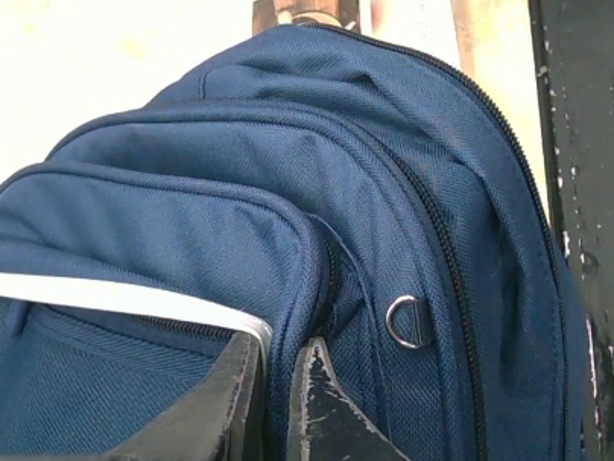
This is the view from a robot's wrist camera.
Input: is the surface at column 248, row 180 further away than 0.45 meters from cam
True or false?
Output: False
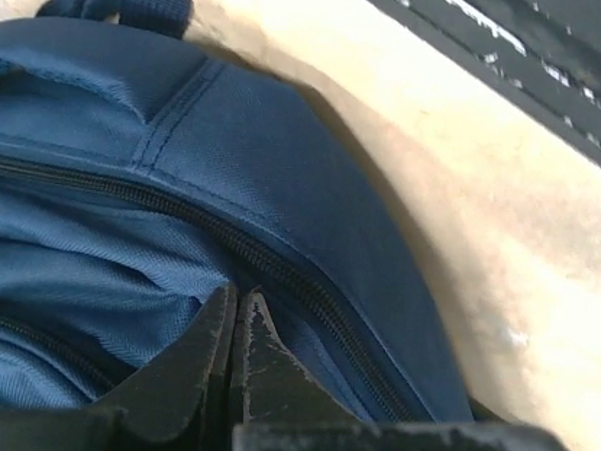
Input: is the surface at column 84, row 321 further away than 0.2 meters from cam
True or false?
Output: False
